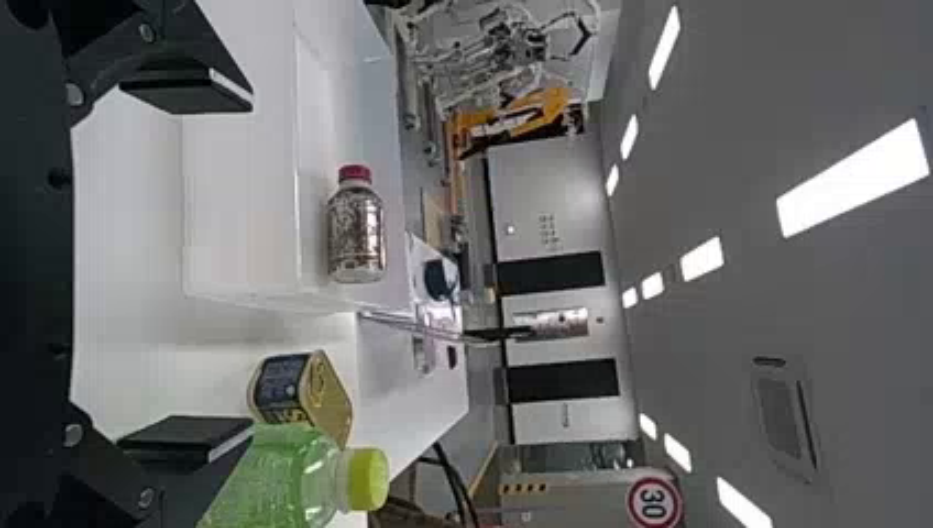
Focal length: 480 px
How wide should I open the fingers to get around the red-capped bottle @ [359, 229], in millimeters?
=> 58 millimeters
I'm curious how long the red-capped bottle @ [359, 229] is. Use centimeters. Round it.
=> 13 centimeters
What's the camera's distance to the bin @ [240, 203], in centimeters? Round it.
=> 32 centimeters
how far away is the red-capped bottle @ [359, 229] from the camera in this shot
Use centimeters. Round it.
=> 51 centimeters
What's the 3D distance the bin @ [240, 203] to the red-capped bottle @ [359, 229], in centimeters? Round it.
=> 19 centimeters
